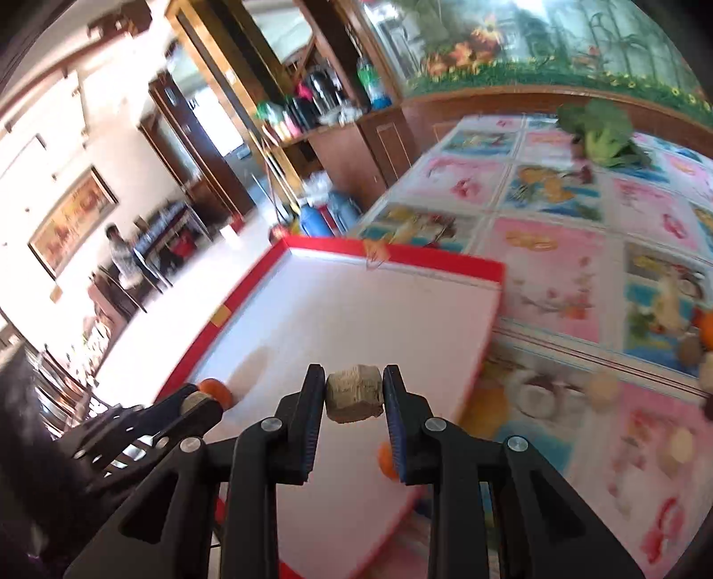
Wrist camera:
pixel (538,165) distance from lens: 28.8 cm
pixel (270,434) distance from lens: 7.3 cm
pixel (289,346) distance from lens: 23.9 cm
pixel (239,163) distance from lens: 394.0 cm
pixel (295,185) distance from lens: 197.3 cm
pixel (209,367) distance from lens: 26.4 cm
